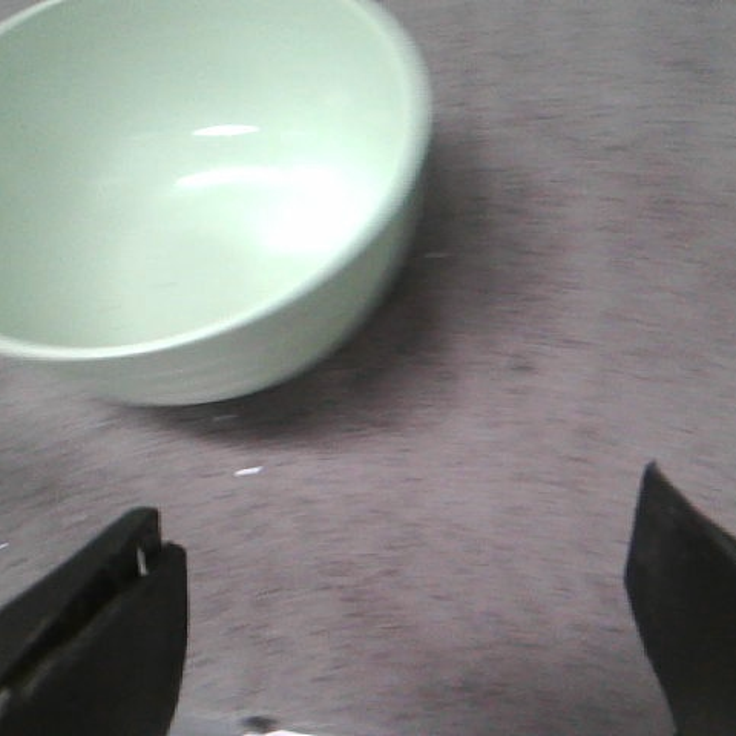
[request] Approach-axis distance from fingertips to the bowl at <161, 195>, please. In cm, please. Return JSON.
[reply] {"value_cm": 25.8}
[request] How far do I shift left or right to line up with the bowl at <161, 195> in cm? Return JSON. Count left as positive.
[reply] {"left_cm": 11.0}
